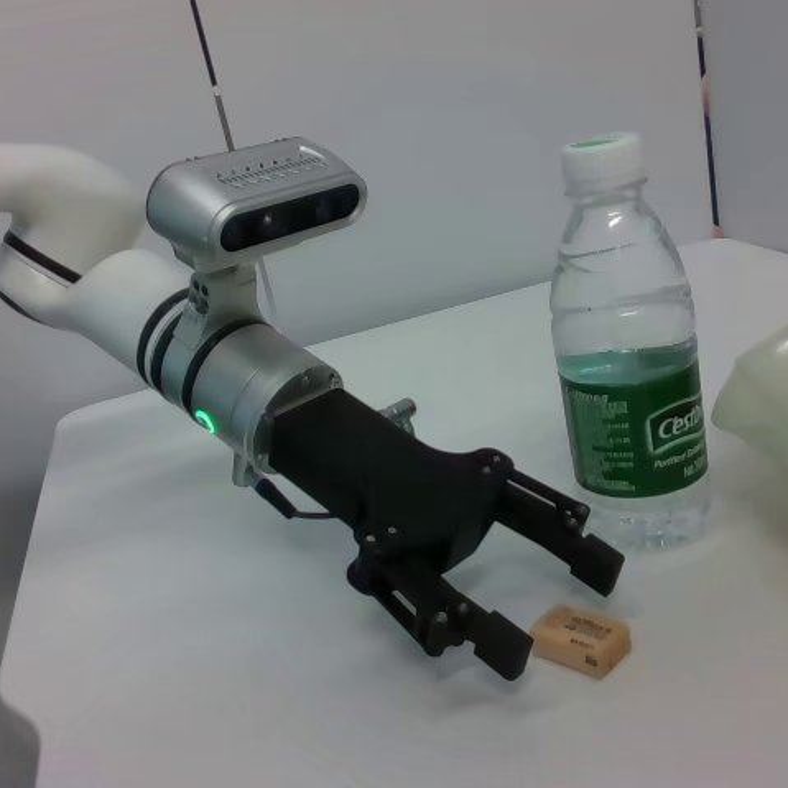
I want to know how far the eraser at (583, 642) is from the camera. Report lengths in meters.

I'd say 0.375 meters.

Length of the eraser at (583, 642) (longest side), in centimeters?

I'd guess 3.6 centimeters.

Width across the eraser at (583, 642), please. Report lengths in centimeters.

roughly 2.3 centimeters

